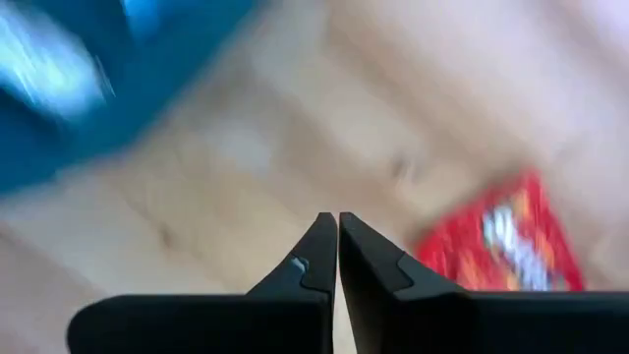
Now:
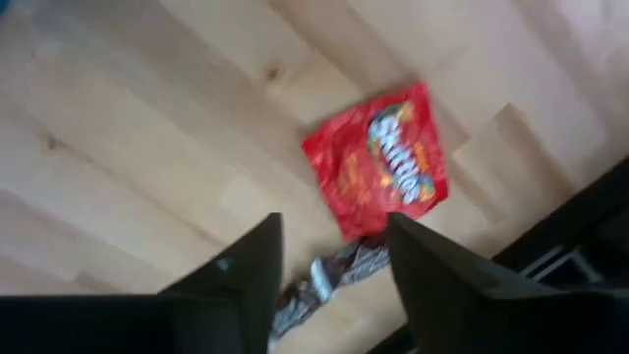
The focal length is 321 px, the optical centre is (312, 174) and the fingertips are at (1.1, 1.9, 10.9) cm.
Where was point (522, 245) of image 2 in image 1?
out of view
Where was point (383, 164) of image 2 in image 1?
[506, 266]
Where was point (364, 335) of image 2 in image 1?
out of view
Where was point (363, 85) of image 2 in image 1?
[479, 170]
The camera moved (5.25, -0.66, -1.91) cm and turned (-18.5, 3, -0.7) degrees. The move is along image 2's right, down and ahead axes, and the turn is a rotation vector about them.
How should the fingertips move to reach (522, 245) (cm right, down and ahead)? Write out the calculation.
Match in image 1: out of view, so can't triangulate
Depth by eye ≈ 22.8 cm
Right of the camera ≈ 15.1 cm
Down from the camera ≈ 5.1 cm
From the fingertips = (right, down, depth) - fingertips = (15.1, 5.1, 22.8) - (1.1, 1.9, 10.9) = (14.0, 3.2, 11.9) cm
If I closed now, would that point be between the fingertips? no
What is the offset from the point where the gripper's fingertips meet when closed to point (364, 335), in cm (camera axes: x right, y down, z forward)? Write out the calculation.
Match in image 1: out of view, so can't triangulate
Depth by eye ≈ 26.9 cm
Right of the camera = (x - centre x) * depth / focal length = (364 - 312) * 26.9 / 321 = 4.4 cm
Down from the camera = (y - centre y) * depth / focal length = (335 - 174) * 26.9 / 321 = 13.5 cm
From the fingertips = (right, down, depth) - fingertips = (4.4, 13.5, 26.9) - (1.1, 1.9, 10.9) = (3.3, 11.6, 16.0) cm
If I closed now, would that point be between the fingertips? no
